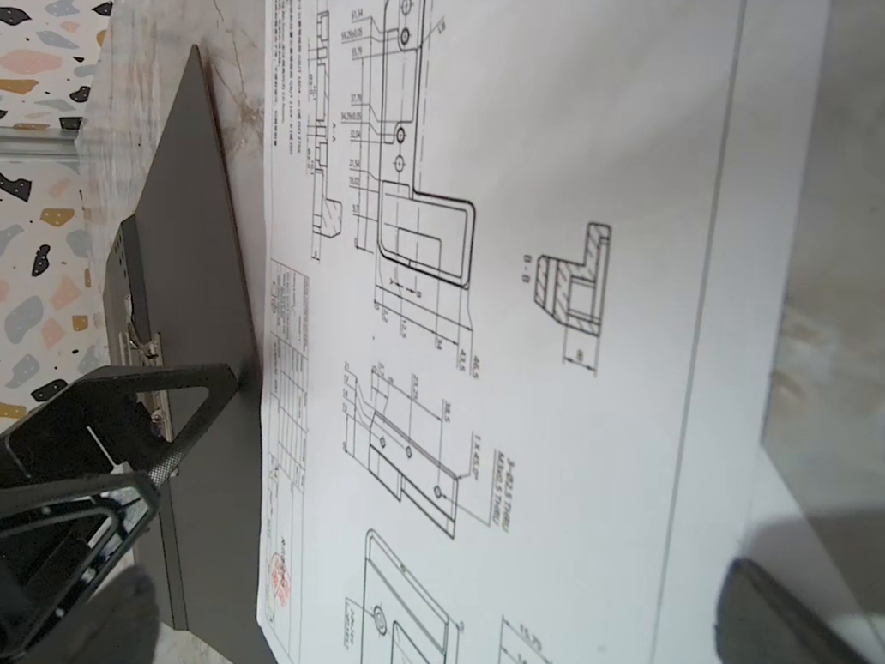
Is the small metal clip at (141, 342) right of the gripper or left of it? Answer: Left.
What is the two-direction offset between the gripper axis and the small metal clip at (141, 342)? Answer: Left by 230 mm, down by 167 mm.
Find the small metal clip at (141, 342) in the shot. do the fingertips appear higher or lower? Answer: Lower.
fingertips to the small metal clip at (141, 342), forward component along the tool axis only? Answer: 316 mm.
